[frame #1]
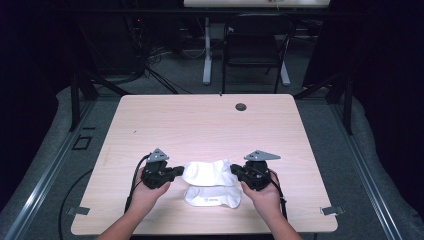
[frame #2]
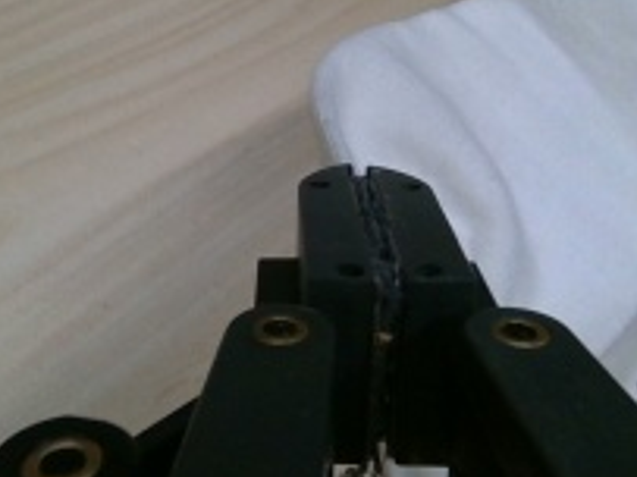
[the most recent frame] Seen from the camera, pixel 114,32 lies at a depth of 206 mm.
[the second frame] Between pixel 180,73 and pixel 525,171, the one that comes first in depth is pixel 525,171.
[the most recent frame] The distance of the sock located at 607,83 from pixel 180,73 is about 121 mm.
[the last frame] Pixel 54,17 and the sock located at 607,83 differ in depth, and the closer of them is the sock located at 607,83.
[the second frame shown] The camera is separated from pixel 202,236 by 182 mm.
